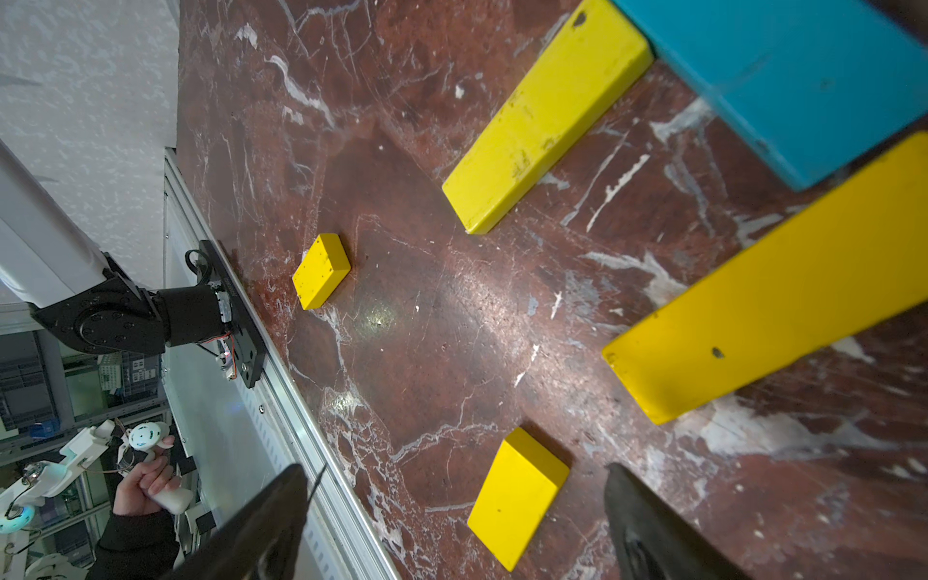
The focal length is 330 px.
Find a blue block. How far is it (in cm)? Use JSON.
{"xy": [810, 73], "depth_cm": 8.3}
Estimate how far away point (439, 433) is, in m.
0.20
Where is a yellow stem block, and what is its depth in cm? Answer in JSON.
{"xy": [324, 268], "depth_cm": 23.9}
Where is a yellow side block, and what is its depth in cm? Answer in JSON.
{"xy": [597, 57], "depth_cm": 11.3}
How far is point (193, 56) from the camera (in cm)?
39.9
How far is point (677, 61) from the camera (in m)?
0.10
